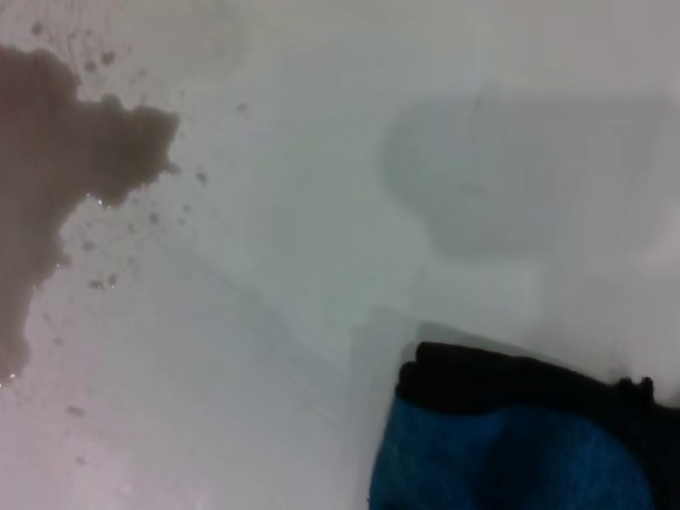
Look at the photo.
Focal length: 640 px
So how far away from us is point <191, 419> in this picture?
Its depth is about 0.195 meters.
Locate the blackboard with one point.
I can't spot any blackboard.
